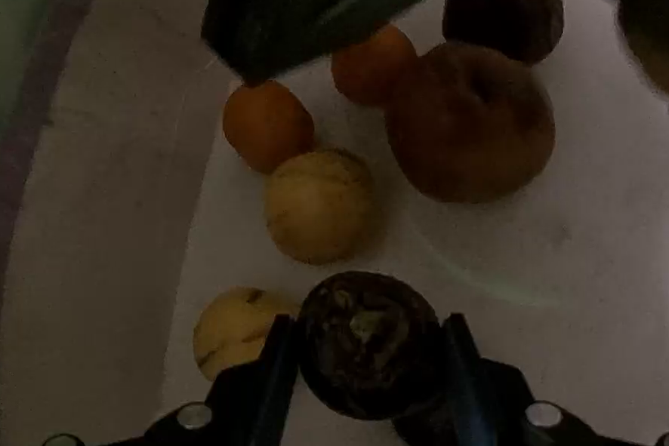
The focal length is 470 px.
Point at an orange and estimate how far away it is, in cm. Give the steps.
Position in the image: (266, 126)
Opposite edges: (229, 143), (302, 104)
Size in pixels = √((302 − 229)² + (143 − 104)²) = 83 px
Real size ≈ 3.4 cm
Distance from the camera = focal length × real size ÷ size in pixels = 470 × 3.4 ÷ 83 = 19.3 cm
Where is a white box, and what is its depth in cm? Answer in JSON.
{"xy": [20, 292], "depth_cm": 10.8}
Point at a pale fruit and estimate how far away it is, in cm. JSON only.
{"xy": [319, 205], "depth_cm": 16.0}
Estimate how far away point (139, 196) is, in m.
0.167
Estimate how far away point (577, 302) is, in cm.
18.7
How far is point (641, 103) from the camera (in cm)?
20.6
